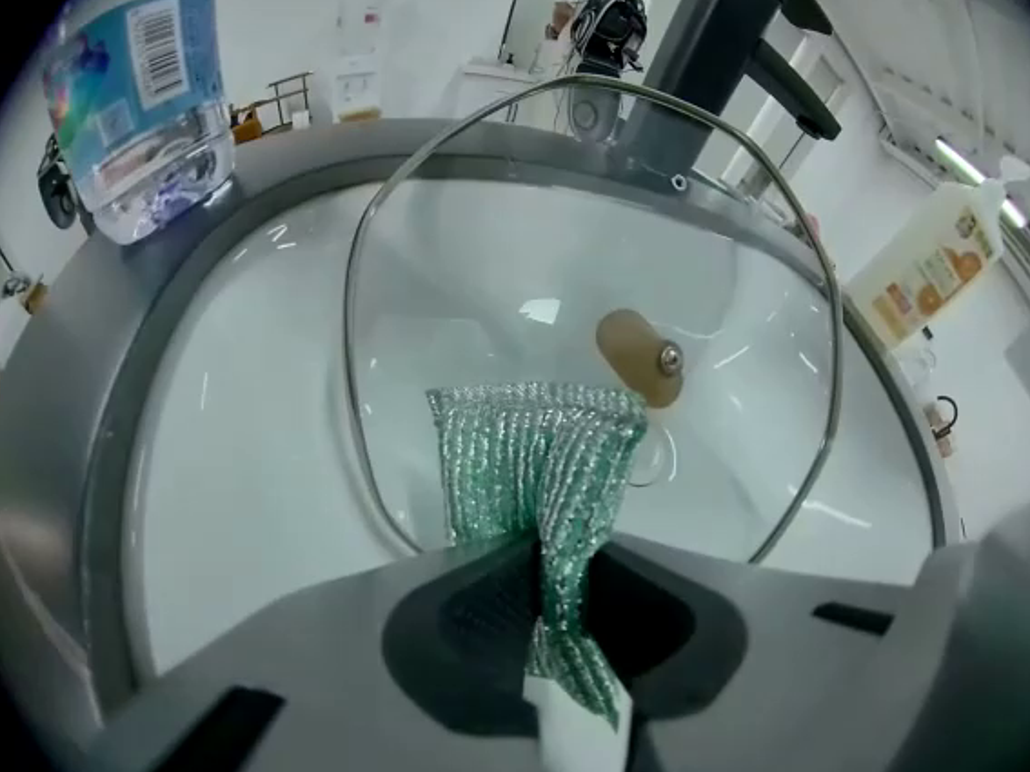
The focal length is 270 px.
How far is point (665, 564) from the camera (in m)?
0.071
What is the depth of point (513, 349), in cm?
16.1
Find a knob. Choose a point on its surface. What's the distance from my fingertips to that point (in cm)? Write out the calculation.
Where the fingertips would meet: pixel (572, 525), depth ≈ 11.0 cm
Knob: pixel (638, 356), depth ≈ 15.4 cm
Forward = object depth − fingertip depth = 15.4 − 11.0 = 4.4 cm
Right of the fingertips ≈ 4.1 cm
Down from the fingertips ≈ -7.8 cm
Total distance = √(forward² + right² + down²) = √(4.4² + 4.1² + (-7.8)²) = 9.8 cm
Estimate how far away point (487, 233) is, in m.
0.121
